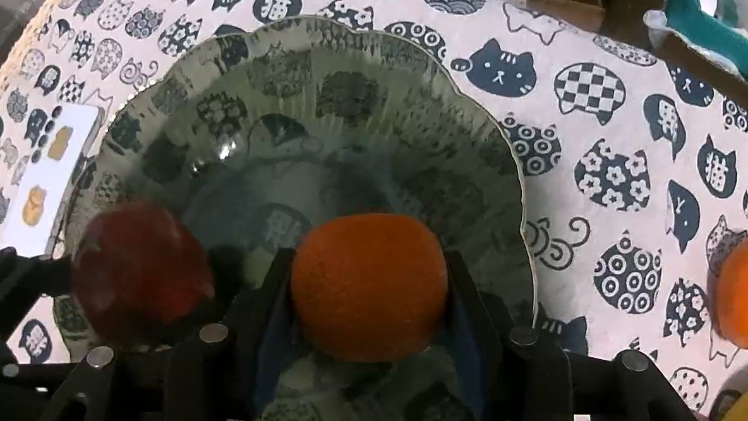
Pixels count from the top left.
More than 1.9 cm wide: is that true of the small orange seen at (369, 278)?
yes

Need depth of the small white card seen at (45, 186) from the camera. Reply in plain English.
The depth is 23.4 cm.

What's the 3D distance the small orange seen at (369, 278) to the small white card seen at (45, 186)? Reply in plain English.
It comes to 29.5 cm.

Report the depth value at the small orange seen at (369, 278). Reply in plain English.
Roughly 9.3 cm from the viewpoint.

